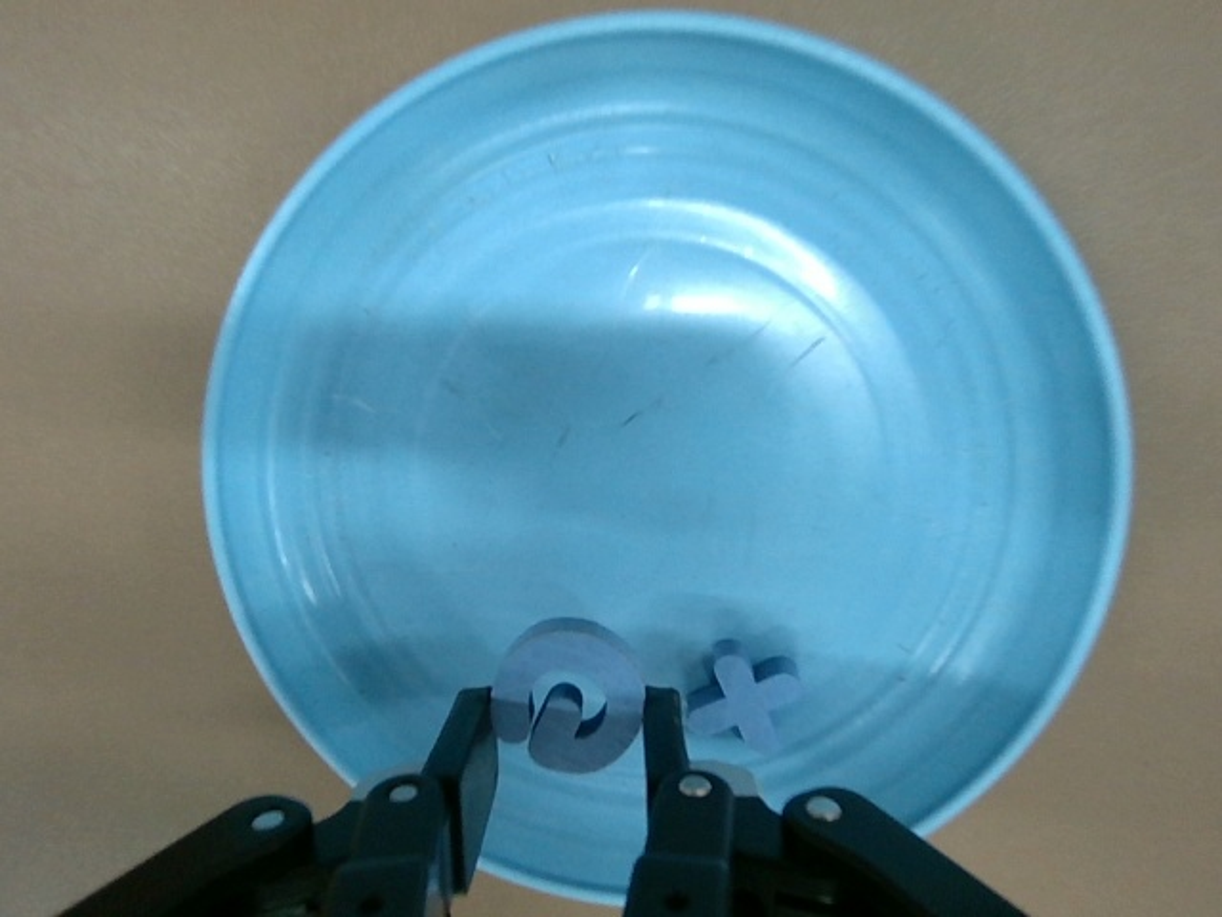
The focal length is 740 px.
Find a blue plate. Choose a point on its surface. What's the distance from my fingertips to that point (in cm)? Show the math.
Where the fingertips would meet: pixel (566, 730), depth ~ 16.4 cm
Blue plate: pixel (663, 329), depth ~ 16.9 cm
Ahead = object depth - fingertip depth = 16.9 - 16.4 = 0.5 cm
Right of the fingertips ~ 2.2 cm
Down from the fingertips ~ -9.0 cm
Total distance = sqrt(ahead**2 + right**2 + down**2) = sqrt(0.5**2 + 2.2**2 + (-9.0)**2) = 9.3 cm
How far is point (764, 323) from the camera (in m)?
0.167
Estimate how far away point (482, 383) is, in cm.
17.6
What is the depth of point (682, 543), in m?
0.180
